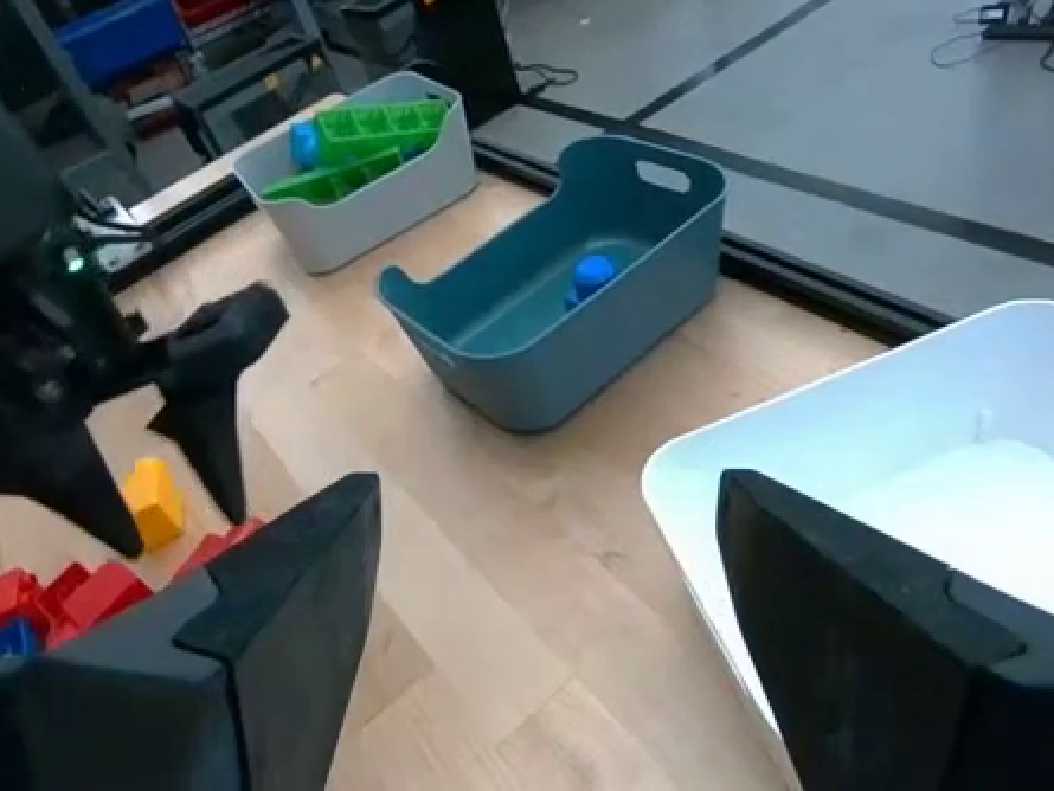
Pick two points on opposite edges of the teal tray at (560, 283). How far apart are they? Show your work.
Physical span ≈ 20.8 cm
Edges: (436, 373), (716, 165)
Span in the image = √((716 − 436)² + (373 − 165)²) = 349 px
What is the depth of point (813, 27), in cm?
270.5
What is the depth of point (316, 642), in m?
0.076
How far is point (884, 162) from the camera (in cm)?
204.3
